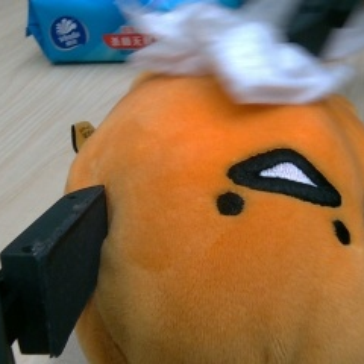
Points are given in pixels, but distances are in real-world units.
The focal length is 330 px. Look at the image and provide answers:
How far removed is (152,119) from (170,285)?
0.147 ft

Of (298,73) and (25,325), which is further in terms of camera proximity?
(298,73)

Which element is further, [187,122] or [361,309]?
[187,122]

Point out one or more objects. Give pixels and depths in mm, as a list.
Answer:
- pack [82, 31]: 300 mm
- tissue [257, 54]: 106 mm
- toy [234, 228]: 73 mm

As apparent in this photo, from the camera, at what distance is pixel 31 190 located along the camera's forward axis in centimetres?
21.6

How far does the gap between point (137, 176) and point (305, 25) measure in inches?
2.96

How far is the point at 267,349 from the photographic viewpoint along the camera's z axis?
2.54 inches

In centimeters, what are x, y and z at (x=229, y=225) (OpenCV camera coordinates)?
(1.1, 1.0, 7.3)

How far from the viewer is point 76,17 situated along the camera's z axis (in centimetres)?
29.3

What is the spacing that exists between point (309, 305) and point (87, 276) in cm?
5.0

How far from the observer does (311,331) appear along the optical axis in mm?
64

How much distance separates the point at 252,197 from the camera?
0.248 feet

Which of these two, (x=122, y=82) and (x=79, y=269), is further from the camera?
(x=122, y=82)

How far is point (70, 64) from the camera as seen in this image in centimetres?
33.1

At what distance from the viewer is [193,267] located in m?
0.07

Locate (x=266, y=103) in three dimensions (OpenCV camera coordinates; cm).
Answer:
(2.7, -2.5, 10.5)

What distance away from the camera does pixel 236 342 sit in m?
0.07
